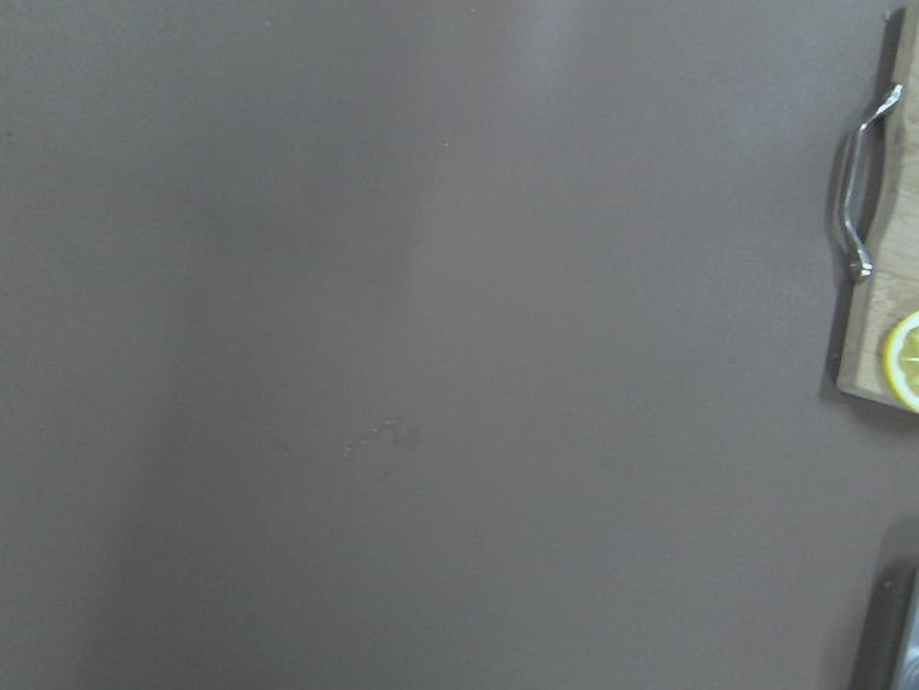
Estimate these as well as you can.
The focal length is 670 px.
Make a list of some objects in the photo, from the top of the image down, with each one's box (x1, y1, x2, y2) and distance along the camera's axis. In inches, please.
wooden cutting board: [837, 0, 919, 408], 13.7 in
silver metal object: [839, 83, 903, 282], 14.1 in

